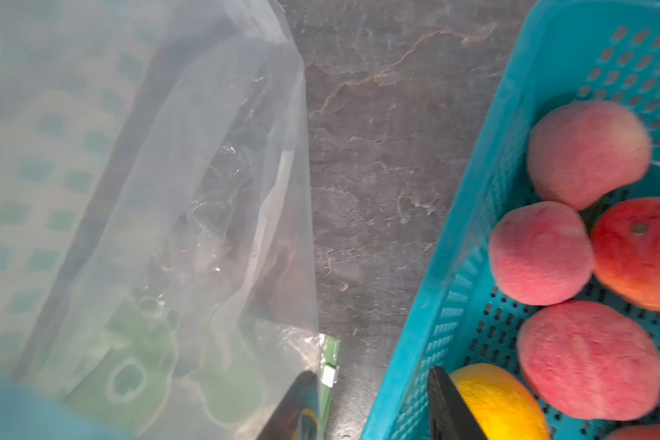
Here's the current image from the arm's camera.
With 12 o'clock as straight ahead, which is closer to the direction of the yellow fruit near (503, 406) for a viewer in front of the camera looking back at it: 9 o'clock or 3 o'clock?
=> 9 o'clock
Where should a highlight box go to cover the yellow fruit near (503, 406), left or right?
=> right
